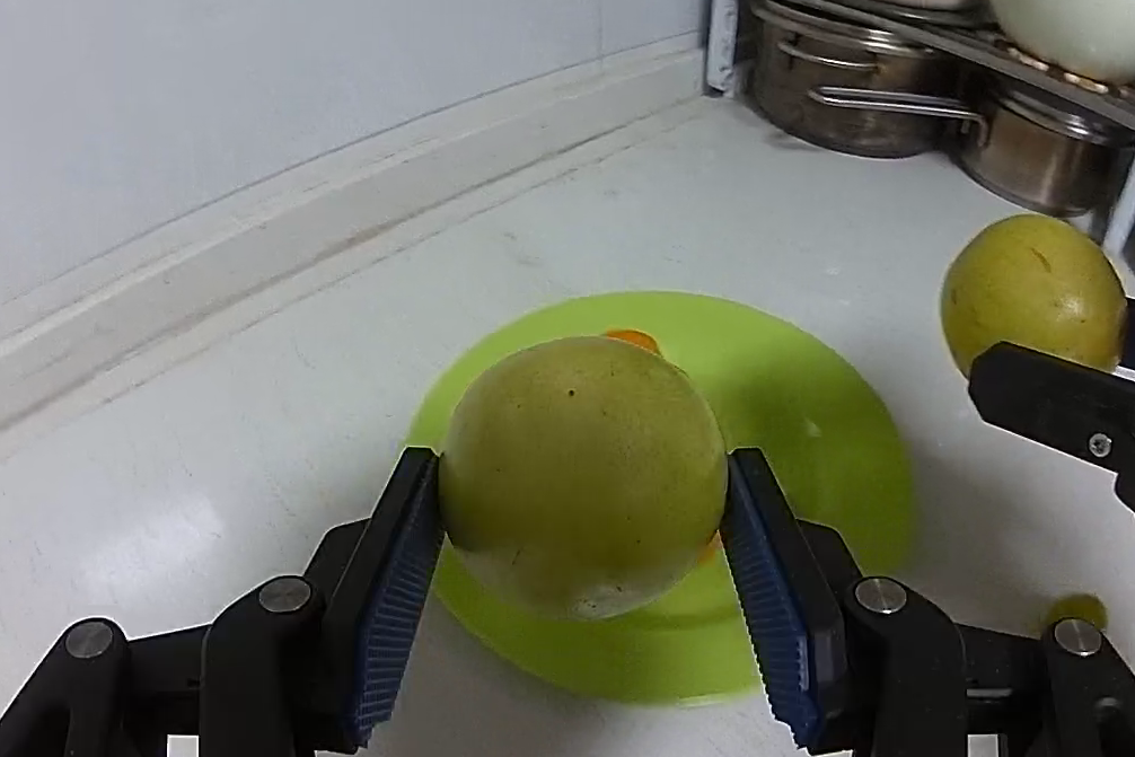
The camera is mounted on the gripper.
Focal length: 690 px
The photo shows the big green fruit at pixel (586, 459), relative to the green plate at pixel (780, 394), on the left.
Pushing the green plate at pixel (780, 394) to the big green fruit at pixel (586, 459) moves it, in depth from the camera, closer
